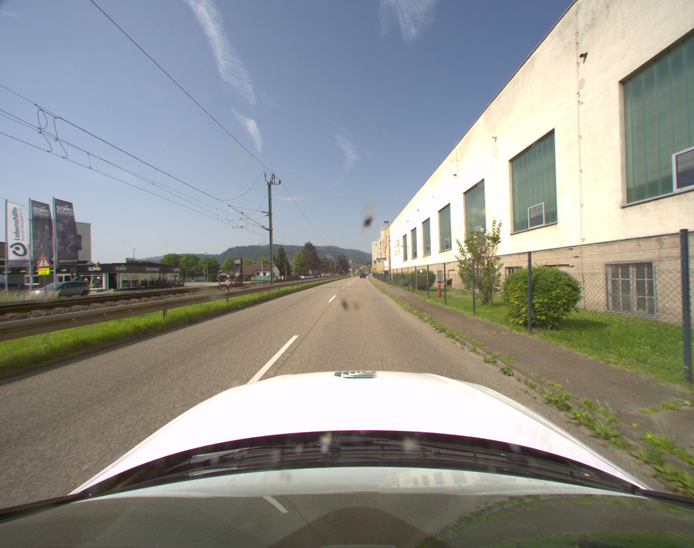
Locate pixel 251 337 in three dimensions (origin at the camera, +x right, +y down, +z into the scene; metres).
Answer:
(-2.47, 1.56, 6.37)

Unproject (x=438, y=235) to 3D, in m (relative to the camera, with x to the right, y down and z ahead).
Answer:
(8.42, -3.50, 25.14)

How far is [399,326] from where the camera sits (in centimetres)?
747

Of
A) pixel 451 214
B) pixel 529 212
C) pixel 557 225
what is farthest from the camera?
pixel 451 214

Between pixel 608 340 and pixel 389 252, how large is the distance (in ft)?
164

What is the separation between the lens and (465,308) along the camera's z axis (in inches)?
388

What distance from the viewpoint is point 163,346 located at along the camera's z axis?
558cm

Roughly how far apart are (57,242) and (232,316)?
26.6 m

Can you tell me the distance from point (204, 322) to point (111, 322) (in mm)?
2253

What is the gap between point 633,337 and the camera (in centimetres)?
519

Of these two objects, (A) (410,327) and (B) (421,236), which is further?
(B) (421,236)

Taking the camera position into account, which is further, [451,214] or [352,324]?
[451,214]

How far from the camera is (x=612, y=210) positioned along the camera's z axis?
856 cm

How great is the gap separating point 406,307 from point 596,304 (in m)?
6.59

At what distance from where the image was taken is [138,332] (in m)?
6.31

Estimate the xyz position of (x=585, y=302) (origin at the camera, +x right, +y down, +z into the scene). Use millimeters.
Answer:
(8634, 1080, 9580)

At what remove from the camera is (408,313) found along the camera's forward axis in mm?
10019

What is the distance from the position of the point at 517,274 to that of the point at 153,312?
995 centimetres

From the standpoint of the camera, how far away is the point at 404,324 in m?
7.91

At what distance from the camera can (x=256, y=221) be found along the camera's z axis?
86.2ft

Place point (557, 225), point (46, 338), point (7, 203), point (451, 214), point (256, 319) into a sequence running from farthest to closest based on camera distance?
point (7, 203), point (451, 214), point (557, 225), point (256, 319), point (46, 338)

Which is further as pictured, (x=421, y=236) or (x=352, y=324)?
(x=421, y=236)

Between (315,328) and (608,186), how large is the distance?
34.9 ft
